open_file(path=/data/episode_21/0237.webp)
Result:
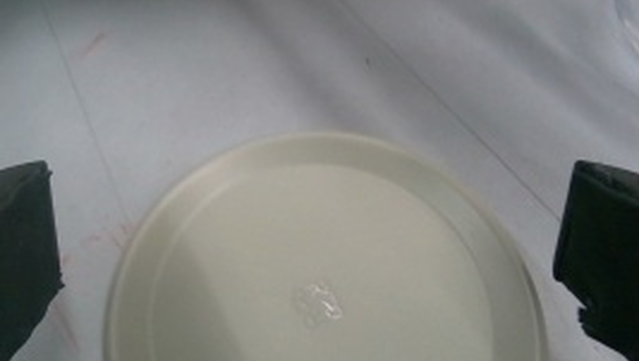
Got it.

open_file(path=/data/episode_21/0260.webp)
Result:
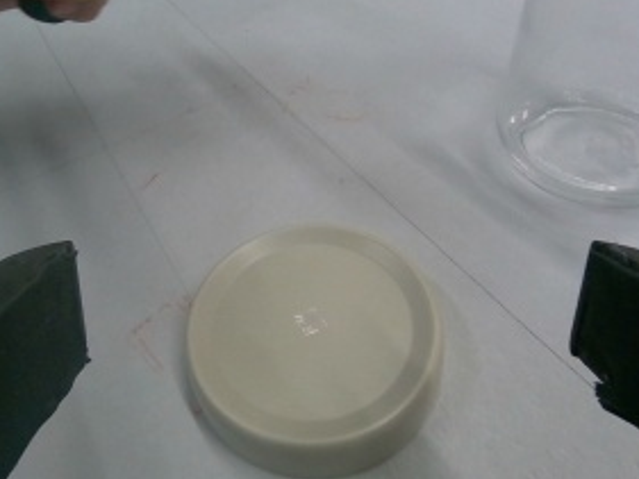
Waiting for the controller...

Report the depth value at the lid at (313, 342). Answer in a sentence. The lid at (313, 342) sits about 156 mm away.
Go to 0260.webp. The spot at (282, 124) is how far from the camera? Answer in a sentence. That's 255 mm.
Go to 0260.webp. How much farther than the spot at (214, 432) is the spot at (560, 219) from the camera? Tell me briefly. 50 mm, approximately.
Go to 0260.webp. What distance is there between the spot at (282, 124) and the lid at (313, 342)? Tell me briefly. Straight line: 136 mm.
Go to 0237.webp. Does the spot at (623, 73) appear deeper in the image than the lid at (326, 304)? yes
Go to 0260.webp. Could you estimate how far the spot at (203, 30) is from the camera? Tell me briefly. Roughly 320 mm.
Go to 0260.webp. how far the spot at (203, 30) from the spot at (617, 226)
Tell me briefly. Around 263 mm.
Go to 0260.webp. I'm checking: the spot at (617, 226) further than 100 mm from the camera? yes
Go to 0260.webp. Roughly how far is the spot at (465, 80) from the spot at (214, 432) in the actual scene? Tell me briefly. Roughly 218 mm.
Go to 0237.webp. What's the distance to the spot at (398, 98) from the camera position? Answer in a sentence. I'd say 153 mm.
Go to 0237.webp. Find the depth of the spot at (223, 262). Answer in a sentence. The spot at (223, 262) sits about 125 mm away.
